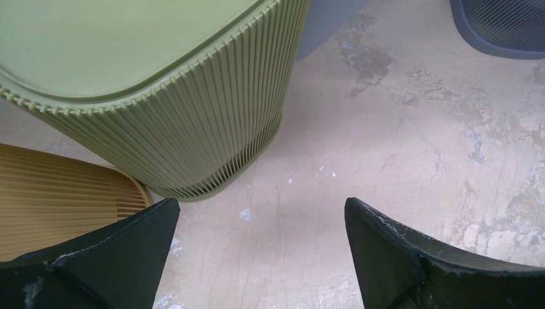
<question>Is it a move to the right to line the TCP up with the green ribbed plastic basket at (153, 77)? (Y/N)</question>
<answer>N</answer>
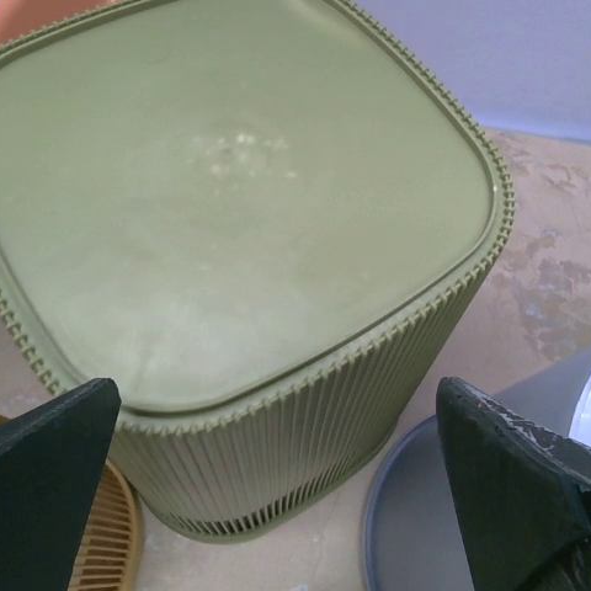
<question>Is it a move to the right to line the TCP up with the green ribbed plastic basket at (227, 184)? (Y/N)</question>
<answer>N</answer>
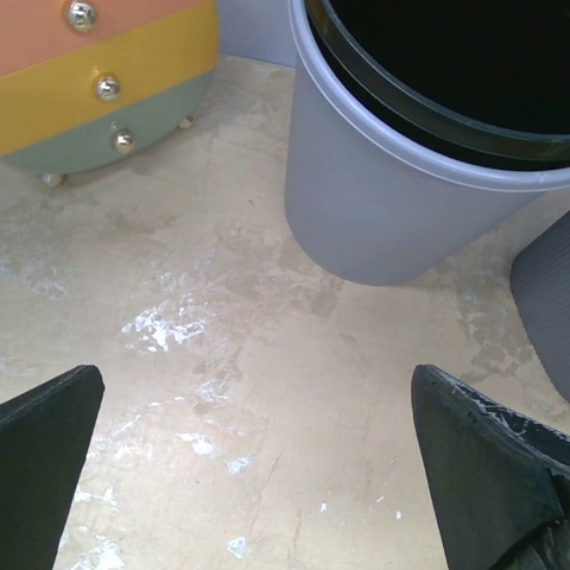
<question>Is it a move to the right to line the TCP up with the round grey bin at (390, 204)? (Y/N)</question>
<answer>Y</answer>
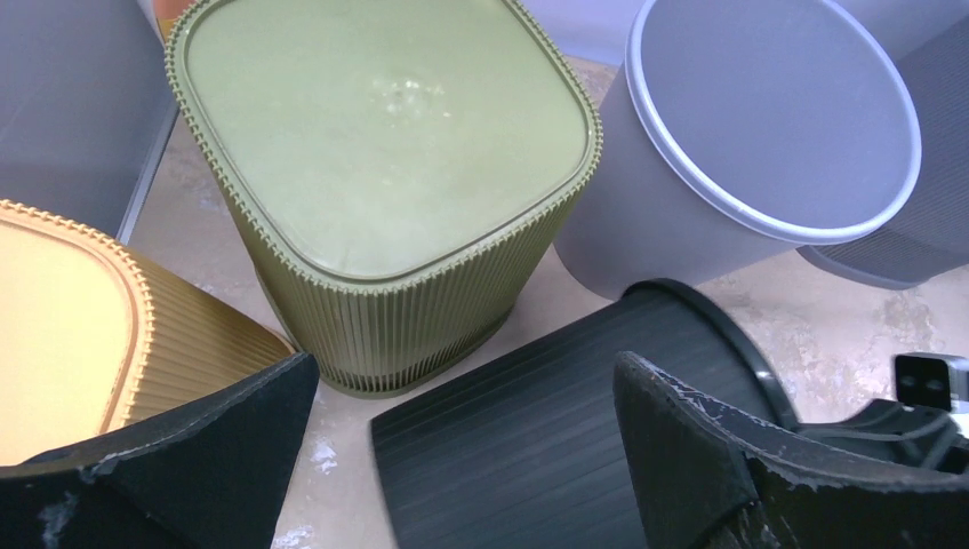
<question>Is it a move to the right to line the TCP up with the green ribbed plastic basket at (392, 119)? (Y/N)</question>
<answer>N</answer>
